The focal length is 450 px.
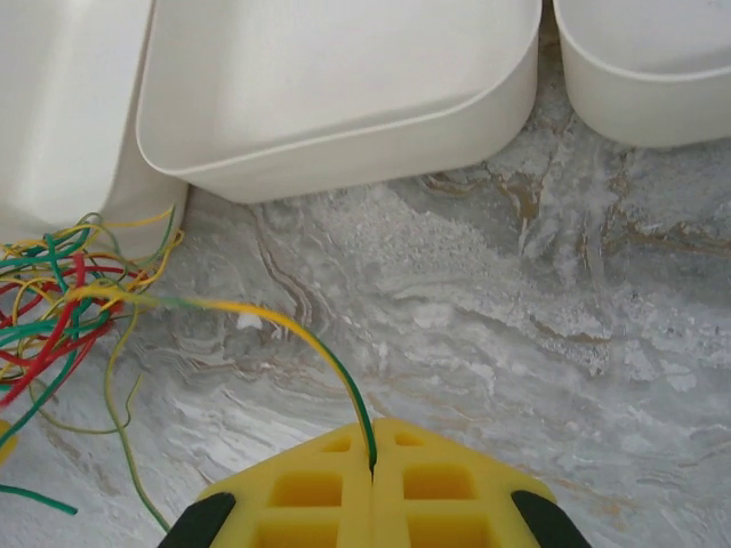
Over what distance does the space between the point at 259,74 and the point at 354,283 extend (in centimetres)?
20.3

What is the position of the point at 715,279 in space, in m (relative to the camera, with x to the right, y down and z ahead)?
(0.169, 0.002, 0.214)

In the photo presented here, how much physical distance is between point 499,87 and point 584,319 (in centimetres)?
12.5

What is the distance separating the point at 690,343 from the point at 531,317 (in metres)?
0.073

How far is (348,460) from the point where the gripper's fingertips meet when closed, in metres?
0.021

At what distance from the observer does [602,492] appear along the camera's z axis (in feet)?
0.692

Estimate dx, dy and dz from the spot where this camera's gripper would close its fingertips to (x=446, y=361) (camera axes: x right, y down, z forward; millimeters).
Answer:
(44, 14, 162)

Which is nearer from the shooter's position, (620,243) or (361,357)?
(620,243)

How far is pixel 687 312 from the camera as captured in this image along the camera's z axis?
0.706 ft

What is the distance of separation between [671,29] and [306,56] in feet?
0.798

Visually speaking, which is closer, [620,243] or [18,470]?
[620,243]

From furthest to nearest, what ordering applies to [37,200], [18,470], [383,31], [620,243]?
[37,200] > [18,470] > [383,31] > [620,243]

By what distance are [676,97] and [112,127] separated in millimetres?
455

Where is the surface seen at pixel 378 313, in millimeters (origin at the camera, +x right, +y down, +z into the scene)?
(7, 24, 279)

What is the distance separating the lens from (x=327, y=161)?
255 millimetres

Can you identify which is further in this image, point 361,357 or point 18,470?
point 18,470

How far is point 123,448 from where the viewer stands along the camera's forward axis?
333 mm

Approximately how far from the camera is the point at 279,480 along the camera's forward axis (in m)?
0.069

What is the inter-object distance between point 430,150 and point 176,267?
22.7cm

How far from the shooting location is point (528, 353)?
239mm

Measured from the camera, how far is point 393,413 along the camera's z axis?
0.260 meters

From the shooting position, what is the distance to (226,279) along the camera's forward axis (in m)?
0.333

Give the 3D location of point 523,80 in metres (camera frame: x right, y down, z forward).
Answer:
(0.076, -0.094, 0.214)

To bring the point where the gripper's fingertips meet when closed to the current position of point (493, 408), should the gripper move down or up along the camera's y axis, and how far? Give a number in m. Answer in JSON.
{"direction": "down", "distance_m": 0.036}

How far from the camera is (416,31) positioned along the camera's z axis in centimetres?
31.4

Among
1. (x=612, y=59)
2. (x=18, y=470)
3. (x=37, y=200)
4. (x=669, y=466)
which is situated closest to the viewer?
(x=669, y=466)

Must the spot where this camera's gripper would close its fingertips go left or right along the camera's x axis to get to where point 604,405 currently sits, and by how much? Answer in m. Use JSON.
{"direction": "right", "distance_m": 0.117}
